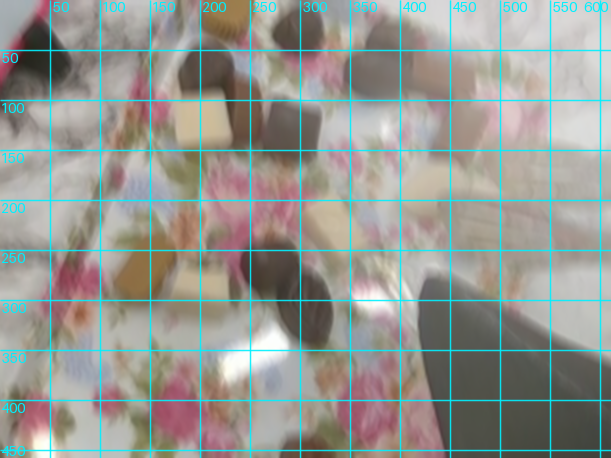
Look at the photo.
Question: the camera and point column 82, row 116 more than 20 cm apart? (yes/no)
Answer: yes

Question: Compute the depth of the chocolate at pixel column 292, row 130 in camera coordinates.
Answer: 40.9 cm

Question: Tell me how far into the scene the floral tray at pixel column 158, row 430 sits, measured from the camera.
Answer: 36.0 cm

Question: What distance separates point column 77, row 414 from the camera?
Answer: 35.4 cm

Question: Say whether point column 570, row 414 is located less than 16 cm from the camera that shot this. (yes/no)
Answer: yes

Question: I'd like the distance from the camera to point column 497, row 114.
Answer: 46.9 cm

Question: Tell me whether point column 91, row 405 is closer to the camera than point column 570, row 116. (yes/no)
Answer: yes

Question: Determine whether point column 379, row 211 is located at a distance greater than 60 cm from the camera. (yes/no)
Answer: no

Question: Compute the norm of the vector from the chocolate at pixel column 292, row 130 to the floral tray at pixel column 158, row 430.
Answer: 15.6 cm

